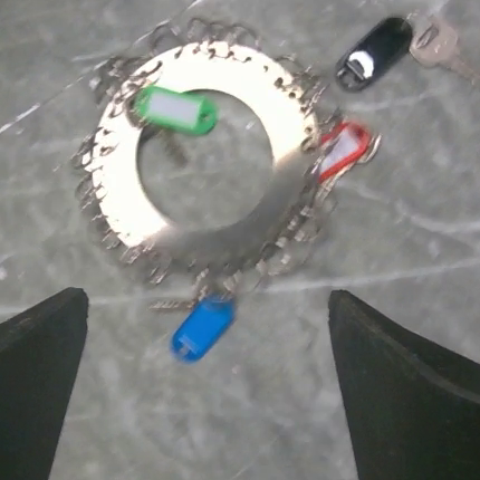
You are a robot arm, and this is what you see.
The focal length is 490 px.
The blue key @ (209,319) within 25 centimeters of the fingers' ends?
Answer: yes
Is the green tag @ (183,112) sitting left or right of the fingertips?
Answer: left
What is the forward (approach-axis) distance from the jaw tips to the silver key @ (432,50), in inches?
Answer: about 6.8 inches
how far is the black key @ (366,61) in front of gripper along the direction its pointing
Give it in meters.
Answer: about 0.172 meters
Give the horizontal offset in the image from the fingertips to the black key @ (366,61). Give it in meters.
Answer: 0.087 meters to the right
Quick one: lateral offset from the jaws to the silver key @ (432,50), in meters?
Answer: 0.123 meters to the right
